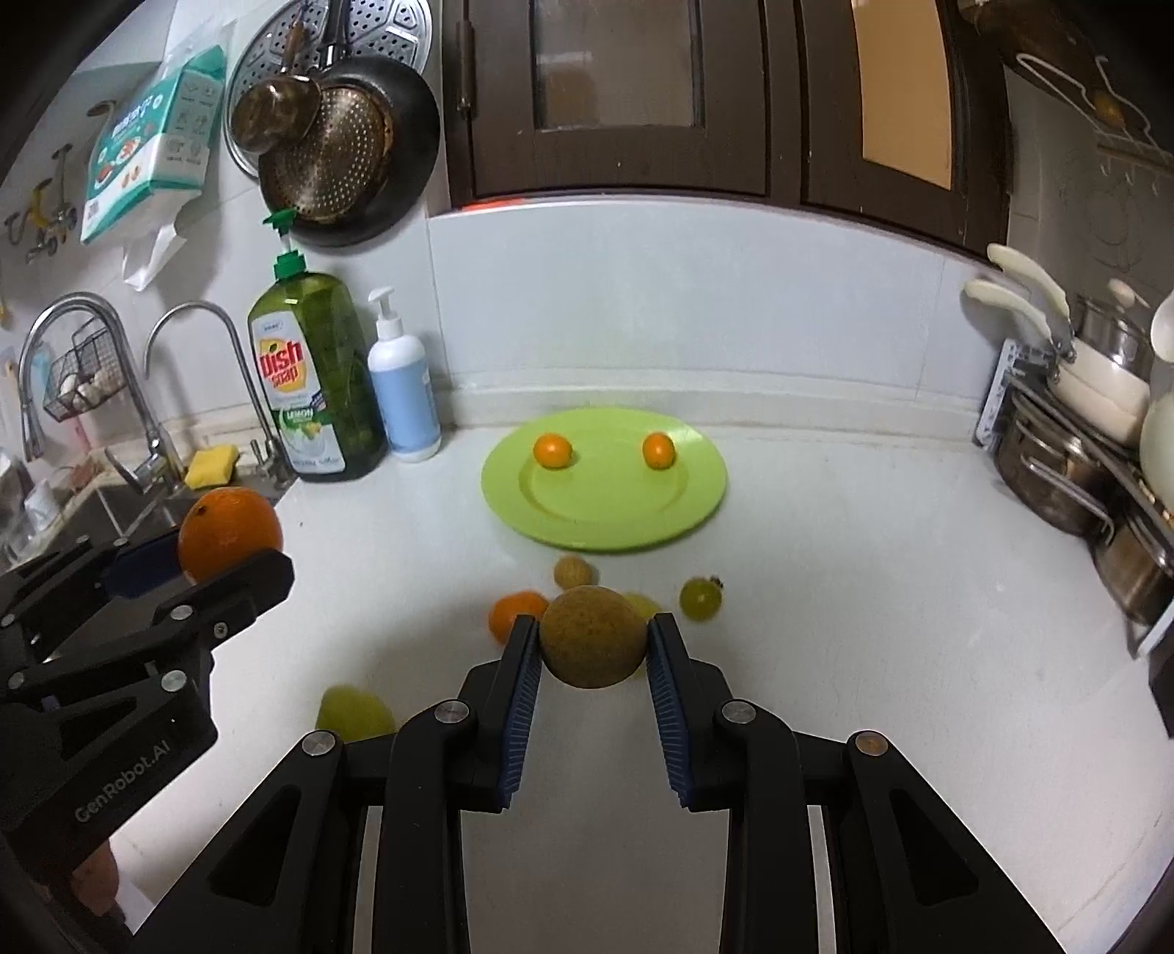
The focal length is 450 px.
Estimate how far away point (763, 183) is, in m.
0.39
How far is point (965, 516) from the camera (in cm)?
35.9
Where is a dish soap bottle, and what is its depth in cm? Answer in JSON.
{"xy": [316, 382], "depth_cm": 36.4}
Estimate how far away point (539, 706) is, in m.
0.24
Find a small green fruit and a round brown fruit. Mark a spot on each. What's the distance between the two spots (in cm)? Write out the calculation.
Small green fruit: at (701, 596), depth ~ 28.1 cm
Round brown fruit: at (593, 635), depth ~ 10.5 cm
Difference in the image plane ~ 7.5 cm
Depth difference = 28.1 - 10.5 = 17.6 cm
Straight-line distance = sqrt(difference in the image plane**2 + depth difference**2) = sqrt(7.5**2 + 17.6**2) = 19.1 cm
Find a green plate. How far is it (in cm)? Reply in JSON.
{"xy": [604, 514], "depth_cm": 37.7}
